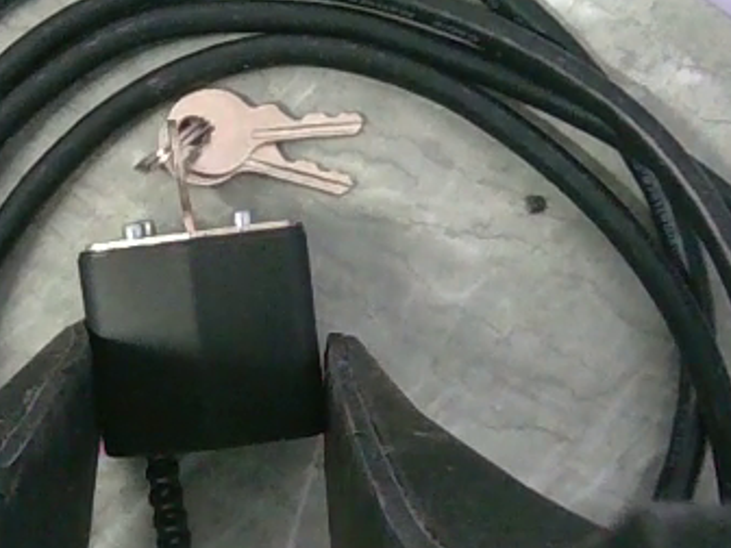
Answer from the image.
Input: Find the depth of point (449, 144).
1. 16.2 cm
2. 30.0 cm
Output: 1
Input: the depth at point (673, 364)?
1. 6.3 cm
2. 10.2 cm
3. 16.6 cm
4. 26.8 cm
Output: 3
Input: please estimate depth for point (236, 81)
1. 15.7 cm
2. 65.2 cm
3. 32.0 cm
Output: 1
